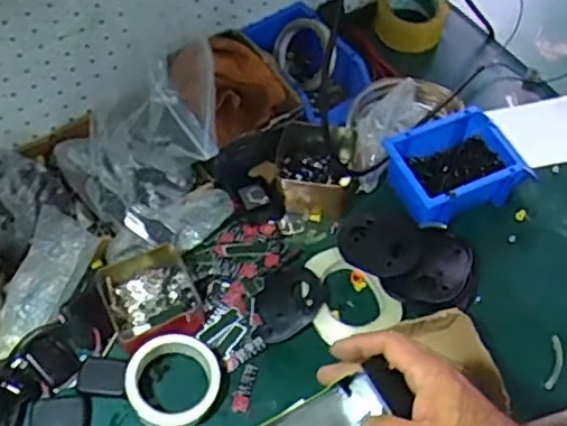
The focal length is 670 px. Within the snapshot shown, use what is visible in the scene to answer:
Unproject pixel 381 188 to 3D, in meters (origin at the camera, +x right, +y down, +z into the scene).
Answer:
(0.129, -0.032, 0.872)

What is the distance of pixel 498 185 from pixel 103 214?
0.487 metres

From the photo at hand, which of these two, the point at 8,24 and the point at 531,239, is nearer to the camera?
the point at 8,24

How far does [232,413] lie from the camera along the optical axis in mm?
734

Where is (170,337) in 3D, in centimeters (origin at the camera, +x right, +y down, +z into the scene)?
(-12.3, 13.7, 74.1)

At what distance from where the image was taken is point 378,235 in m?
0.823

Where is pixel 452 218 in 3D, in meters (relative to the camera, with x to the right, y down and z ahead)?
(0.213, 0.006, 0.835)

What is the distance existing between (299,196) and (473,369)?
301mm

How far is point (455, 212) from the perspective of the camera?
83.0cm

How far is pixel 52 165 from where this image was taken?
839mm

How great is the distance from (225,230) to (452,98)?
1.254ft

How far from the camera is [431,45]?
3.361ft

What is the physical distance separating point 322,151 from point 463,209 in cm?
20.2

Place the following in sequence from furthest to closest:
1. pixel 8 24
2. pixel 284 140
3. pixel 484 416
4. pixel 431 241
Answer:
pixel 284 140 → pixel 431 241 → pixel 8 24 → pixel 484 416

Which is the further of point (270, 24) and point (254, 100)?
point (270, 24)

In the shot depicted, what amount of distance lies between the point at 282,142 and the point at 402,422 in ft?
1.714

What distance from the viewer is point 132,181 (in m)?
0.837

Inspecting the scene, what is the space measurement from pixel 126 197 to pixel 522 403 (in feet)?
1.719

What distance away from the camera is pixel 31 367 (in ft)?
2.413

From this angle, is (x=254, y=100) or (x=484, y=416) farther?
(x=254, y=100)

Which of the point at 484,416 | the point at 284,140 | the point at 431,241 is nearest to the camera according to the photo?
the point at 484,416

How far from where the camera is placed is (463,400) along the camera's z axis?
442 mm

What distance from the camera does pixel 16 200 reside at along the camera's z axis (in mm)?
753
